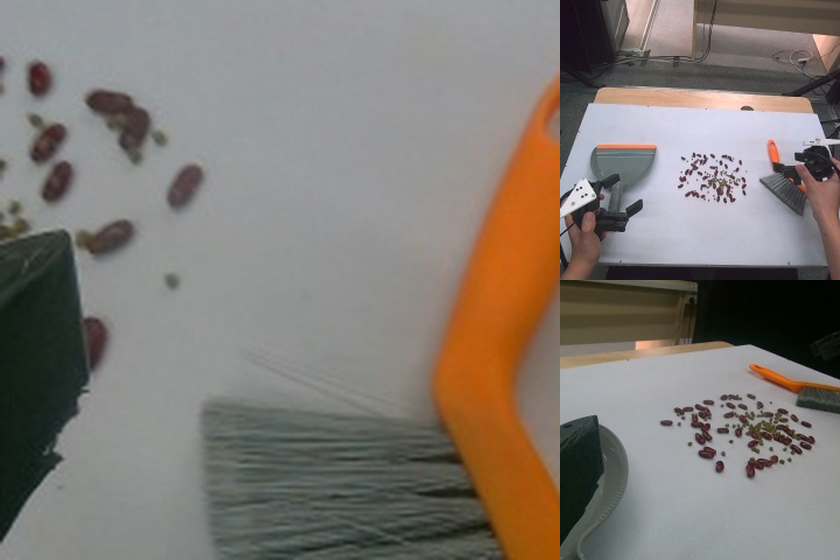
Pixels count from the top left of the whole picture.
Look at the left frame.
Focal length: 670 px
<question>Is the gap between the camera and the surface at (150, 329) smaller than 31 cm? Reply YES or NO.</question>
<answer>YES</answer>
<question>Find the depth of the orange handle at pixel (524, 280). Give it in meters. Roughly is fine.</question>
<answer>About 0.16 m.</answer>
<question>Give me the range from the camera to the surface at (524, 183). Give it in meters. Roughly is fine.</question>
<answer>Close to 0.17 m.</answer>
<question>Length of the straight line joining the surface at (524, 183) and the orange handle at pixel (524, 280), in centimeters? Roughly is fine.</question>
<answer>Roughly 3 cm in a straight line.</answer>
